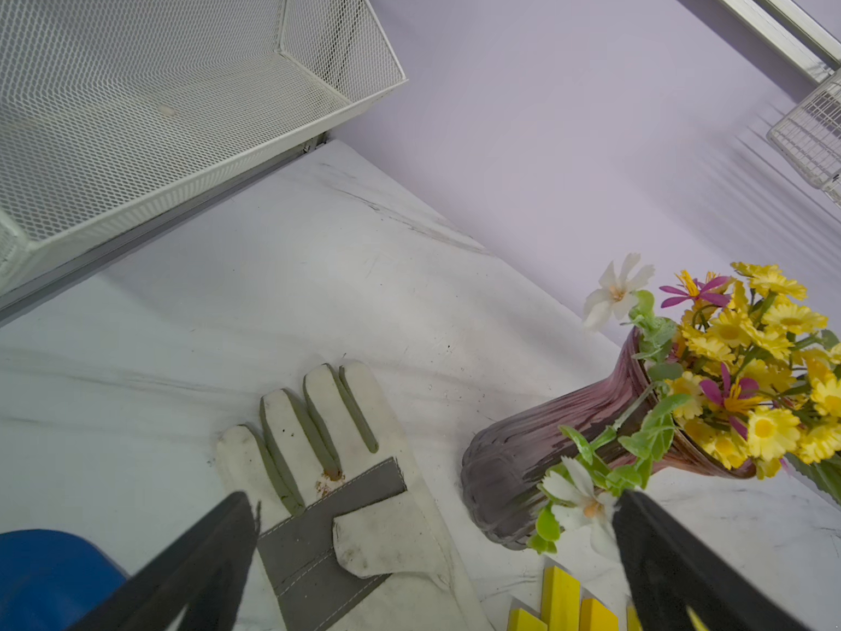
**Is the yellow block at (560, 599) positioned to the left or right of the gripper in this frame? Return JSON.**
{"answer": "right"}

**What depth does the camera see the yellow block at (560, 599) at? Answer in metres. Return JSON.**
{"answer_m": 0.327}

